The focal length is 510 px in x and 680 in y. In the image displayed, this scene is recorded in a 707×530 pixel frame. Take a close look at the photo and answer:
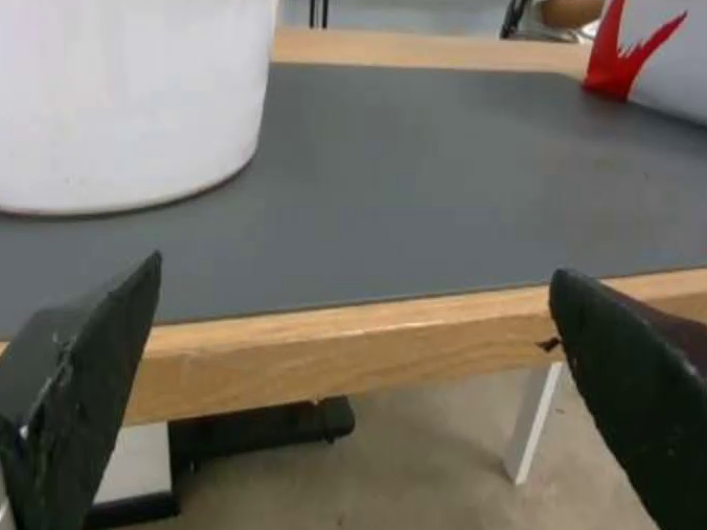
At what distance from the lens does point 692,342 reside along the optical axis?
0.093 meters

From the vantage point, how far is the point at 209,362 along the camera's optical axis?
180 mm

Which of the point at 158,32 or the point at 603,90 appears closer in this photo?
the point at 158,32

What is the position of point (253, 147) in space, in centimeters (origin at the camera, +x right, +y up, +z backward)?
(-6.0, 5.2, -30.0)

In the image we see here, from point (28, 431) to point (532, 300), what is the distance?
0.203 meters

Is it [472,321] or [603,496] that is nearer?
[472,321]

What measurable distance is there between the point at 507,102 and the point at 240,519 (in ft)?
2.843

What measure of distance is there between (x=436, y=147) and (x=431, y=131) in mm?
35

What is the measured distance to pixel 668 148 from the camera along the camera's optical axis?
0.437 metres

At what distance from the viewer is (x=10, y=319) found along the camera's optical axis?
0.559ft

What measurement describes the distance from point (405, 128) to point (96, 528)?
960mm

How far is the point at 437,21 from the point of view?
318.3cm

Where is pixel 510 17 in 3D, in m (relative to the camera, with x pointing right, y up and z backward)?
(0.680, 0.809, -2.284)

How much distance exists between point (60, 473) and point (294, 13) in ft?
9.634

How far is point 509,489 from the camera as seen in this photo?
1.237 m

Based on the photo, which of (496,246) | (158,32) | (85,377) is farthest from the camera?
(496,246)

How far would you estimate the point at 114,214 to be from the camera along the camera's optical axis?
23.8cm

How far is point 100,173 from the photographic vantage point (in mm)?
223

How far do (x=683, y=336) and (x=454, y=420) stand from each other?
4.438 ft

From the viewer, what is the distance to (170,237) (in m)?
0.228

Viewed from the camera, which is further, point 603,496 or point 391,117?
point 603,496

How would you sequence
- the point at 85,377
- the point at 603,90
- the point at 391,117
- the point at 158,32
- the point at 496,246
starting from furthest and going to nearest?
the point at 603,90, the point at 391,117, the point at 496,246, the point at 158,32, the point at 85,377

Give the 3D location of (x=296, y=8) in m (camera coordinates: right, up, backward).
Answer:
(-0.316, 1.053, -2.790)
